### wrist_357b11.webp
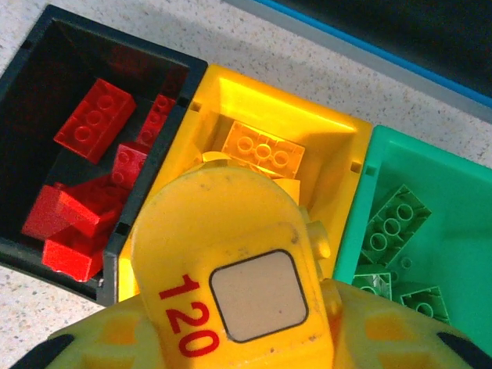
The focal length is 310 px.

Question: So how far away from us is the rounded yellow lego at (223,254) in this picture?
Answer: 67 mm

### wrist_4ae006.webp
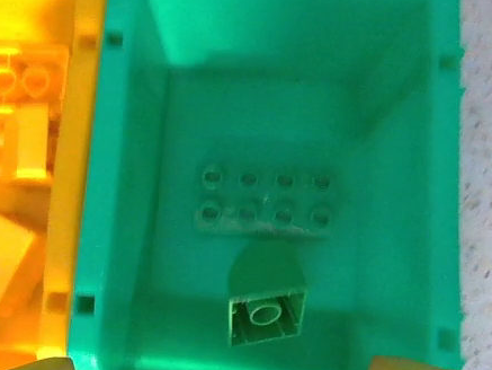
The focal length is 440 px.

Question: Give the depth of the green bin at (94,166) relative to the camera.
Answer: 141 mm

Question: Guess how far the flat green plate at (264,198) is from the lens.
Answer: 207 mm

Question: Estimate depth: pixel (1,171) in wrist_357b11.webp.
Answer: 218 mm

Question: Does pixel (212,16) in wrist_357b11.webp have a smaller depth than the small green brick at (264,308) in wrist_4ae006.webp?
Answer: nope

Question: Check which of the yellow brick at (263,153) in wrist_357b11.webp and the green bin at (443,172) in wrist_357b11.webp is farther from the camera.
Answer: the yellow brick

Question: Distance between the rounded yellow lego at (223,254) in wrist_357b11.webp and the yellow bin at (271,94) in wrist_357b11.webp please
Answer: 160 mm

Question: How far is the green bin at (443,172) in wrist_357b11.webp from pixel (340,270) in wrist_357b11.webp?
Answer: 106 mm

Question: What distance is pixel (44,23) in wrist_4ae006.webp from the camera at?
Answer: 184 mm

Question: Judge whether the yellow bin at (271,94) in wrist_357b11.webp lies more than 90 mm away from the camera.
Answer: yep

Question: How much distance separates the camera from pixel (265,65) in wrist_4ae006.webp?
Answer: 208 mm

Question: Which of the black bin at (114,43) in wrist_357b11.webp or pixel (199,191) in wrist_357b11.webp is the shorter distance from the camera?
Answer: pixel (199,191) in wrist_357b11.webp

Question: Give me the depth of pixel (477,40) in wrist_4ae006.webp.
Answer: 239 mm

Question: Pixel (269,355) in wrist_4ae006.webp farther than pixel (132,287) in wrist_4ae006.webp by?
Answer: 32 mm

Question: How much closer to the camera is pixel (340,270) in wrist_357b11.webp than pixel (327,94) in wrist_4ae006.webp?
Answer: 41 mm

